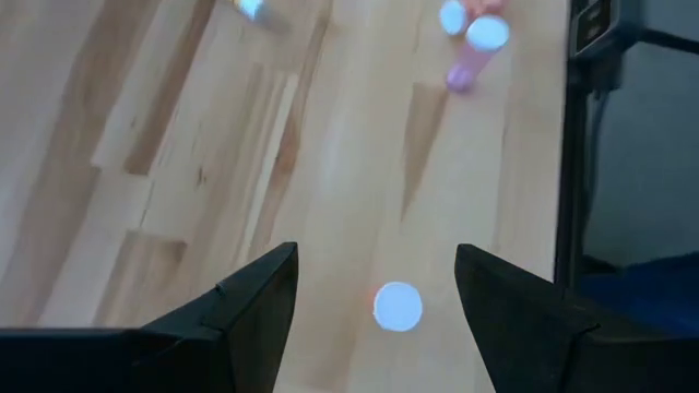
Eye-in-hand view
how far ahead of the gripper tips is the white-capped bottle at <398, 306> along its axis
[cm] The white-capped bottle at <398, 306>: 6.3 cm.
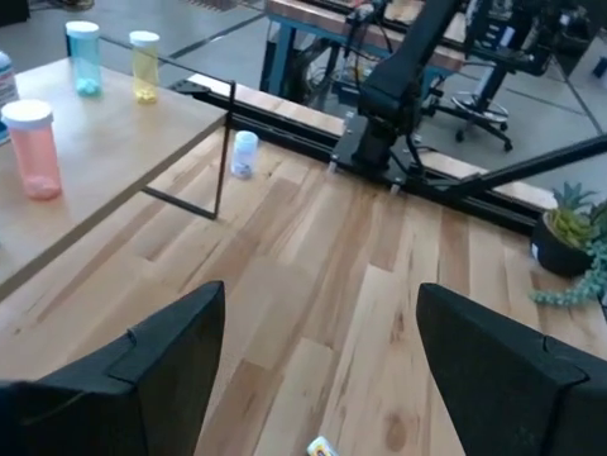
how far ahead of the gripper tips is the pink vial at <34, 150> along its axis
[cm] The pink vial at <34, 150>: 16.0 cm.
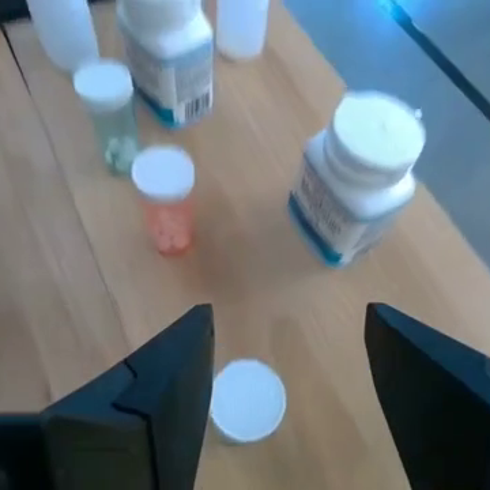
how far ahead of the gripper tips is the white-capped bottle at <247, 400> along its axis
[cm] The white-capped bottle at <247, 400>: 2.5 cm.
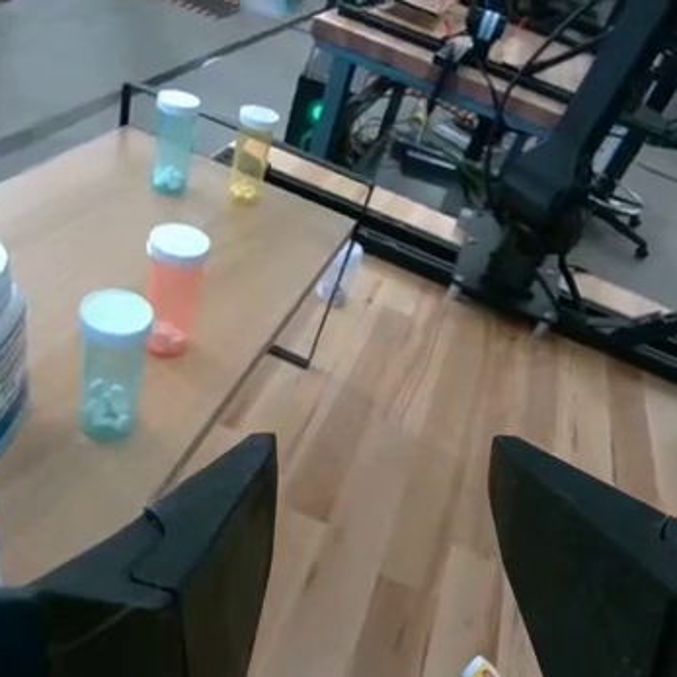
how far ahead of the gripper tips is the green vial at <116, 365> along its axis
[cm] The green vial at <116, 365>: 12.6 cm.
